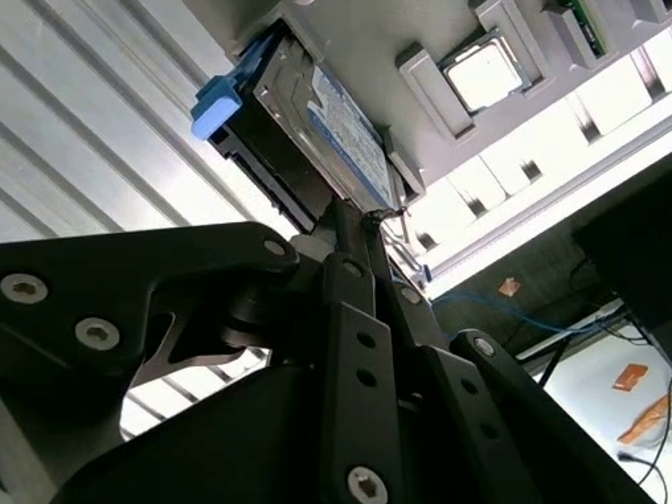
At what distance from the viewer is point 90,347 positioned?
70 millimetres

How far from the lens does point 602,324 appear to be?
1184 mm

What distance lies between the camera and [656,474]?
1.408 meters

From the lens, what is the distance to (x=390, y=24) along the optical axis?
0.282m

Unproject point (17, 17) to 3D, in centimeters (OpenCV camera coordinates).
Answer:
(-17.7, -13.1, 28.3)

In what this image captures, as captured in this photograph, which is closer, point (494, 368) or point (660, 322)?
point (494, 368)

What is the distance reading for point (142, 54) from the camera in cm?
29.4

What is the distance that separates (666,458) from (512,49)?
1.475 metres

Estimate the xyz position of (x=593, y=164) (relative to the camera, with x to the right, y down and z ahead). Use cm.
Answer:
(15.8, -5.4, 33.2)

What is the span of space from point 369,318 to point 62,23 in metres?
0.281

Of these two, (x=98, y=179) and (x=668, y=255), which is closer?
(x=98, y=179)

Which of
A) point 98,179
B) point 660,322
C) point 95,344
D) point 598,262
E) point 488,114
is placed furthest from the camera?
point 598,262

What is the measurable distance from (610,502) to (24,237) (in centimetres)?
37.8

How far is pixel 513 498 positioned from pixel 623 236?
4.069 feet

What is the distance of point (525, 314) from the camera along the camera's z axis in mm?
1400

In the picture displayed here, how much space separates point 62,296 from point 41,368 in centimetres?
1.2

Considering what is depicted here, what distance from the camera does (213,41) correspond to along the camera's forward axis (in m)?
0.291

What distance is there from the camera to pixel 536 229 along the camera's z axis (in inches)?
13.95

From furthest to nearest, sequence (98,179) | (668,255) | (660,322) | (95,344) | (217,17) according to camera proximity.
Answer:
(668,255) > (660,322) > (98,179) > (217,17) > (95,344)

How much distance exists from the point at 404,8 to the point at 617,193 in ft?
3.649

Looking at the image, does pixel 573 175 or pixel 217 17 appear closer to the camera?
pixel 217 17

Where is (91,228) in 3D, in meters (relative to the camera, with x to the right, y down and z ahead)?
(-0.168, -0.016, 0.350)

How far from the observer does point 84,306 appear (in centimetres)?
7.5
